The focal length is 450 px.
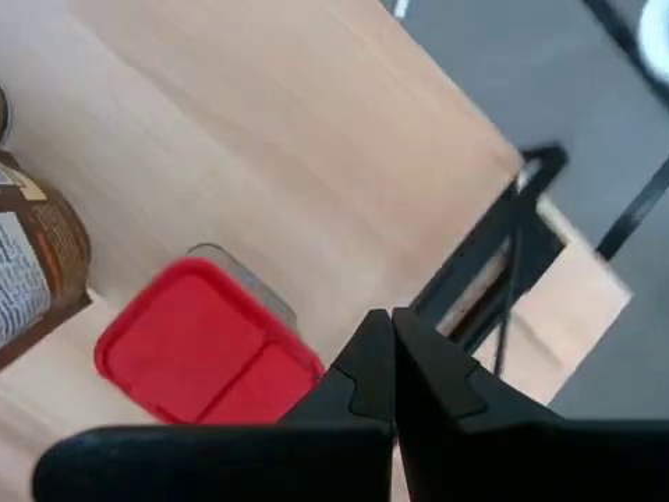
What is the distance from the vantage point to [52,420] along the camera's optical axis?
350mm

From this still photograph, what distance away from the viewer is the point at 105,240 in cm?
21.2

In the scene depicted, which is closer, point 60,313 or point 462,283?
point 60,313

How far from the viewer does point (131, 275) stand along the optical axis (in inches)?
8.48

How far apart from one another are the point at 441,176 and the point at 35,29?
0.201 m

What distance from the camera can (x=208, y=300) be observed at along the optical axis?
0.147 metres

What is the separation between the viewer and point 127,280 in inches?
8.47

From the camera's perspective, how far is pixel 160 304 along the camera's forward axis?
14.4 centimetres

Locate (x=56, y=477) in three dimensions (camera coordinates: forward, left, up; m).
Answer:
(0.036, 0.022, -0.018)

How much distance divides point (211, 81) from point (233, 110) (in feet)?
0.054

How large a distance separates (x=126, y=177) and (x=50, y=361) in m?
0.215

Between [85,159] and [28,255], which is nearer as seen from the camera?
[28,255]

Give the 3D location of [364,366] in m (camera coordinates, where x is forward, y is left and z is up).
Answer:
(0.074, -0.005, -0.019)

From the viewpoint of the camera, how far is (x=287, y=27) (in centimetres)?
22.1

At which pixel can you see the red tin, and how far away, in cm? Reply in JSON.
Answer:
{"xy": [202, 356], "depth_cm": 14.8}

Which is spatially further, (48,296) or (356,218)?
(356,218)

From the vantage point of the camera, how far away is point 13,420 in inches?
13.55

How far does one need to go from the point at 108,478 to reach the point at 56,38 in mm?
224
